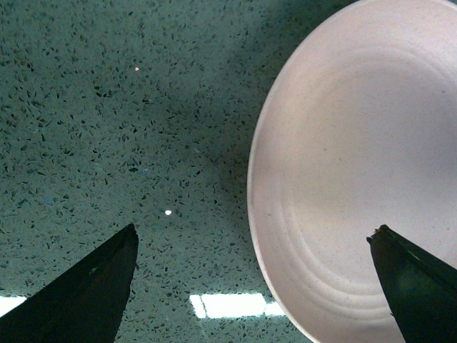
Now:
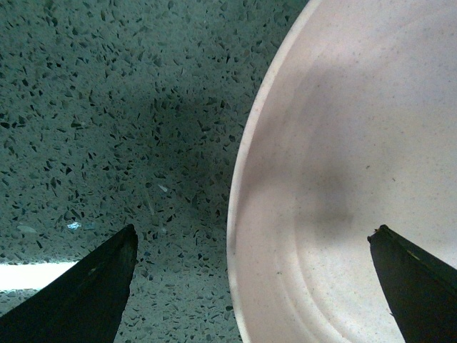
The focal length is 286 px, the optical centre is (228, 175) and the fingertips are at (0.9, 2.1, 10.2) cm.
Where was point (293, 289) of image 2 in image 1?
[277, 228]
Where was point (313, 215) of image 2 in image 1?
[291, 178]
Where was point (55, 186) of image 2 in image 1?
[124, 140]
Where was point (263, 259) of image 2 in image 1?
[260, 204]
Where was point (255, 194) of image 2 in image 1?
[260, 156]
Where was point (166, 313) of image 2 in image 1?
[187, 244]
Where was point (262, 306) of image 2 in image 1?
[261, 237]
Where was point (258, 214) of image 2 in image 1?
[260, 174]
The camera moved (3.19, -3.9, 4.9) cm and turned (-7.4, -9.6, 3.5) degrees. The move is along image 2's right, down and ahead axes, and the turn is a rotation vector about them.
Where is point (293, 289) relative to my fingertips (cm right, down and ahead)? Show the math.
Match in image 1: (277, 228)
Lens distortion: small
Without the rotation = (277, 228) rotated by (7.4, 9.6, -3.5) degrees = (329, 187)
Disparity in y = 187 - 289 = -102 px
Pixels from centre = 187 - 175 = 12 px
Depth = (focal length * move down - pixels from centre * move ahead) / disparity = (286 * (-3.9) - 12 * 4.9) / (-102) = (-1115.4 - 58.8) / (-102) = -1174.2 / (-102) = 11.5 cm
Right of the camera = (x - centre x) * depth / focal length = (293 - 228) * 11.5 / 286 = 2.6 cm
Down from the camera = (y - centre y) * depth / focal length = (289 - 175) * 11.5 / 286 = 4.6 cm
From the fingertips = (right, down, depth) - fingertips = (2.6, 4.6, 11.5) - (0.9, 2.1, 10.2) = (1.7, 2.5, 1.3) cm
If I closed now, would that point be between the fingertips? no
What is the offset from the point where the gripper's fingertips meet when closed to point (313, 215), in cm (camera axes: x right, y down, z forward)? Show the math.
Match in image 1: (291, 178)
Lens distortion: small
Without the rotation = (291, 178) rotated by (7.4, 9.6, -3.5) degrees = (343, 134)
Disparity in y = 134 - 215 = -81 px
Pixels from centre = 134 - 175 = -41 px
Depth = (focal length * move down - pixels from centre * move ahead) / disparity = (286 * (-3.9) - (-41) * 4.9) / (-81) = (-1115.4 - (-200.9)) / (-81) = -914.5 / (-81) = 11.3 cm
Right of the camera = (x - centre x) * depth / focal length = (313 - 228) * 11.3 / 286 = 3.4 cm
Down from the camera = (y - centre y) * depth / focal length = (215 - 175) * 11.3 / 286 = 1.6 cm
From the fingertips = (right, down, depth) - fingertips = (3.4, 1.6, 11.3) - (0.9, 2.1, 10.2) = (2.5, -0.5, 1.1) cm
If I closed now, would that point be between the fingertips? maybe
